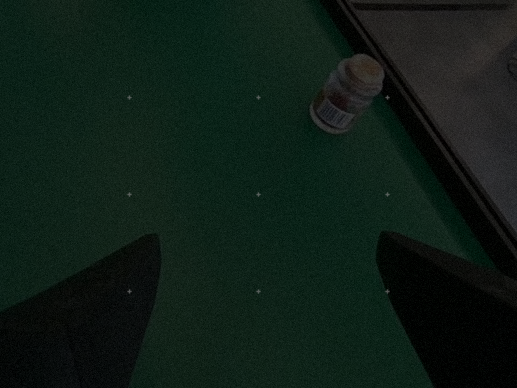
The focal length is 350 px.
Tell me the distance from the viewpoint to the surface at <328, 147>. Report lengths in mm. 304 mm
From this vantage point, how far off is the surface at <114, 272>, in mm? 77 mm
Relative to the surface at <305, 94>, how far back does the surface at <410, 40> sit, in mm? 1741 mm
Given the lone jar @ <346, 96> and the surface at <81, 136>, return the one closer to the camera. The surface at <81, 136>
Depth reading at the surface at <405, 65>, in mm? 1923 mm
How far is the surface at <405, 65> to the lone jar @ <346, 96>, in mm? 1895 mm
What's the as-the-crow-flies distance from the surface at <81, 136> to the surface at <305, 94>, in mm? 197 mm
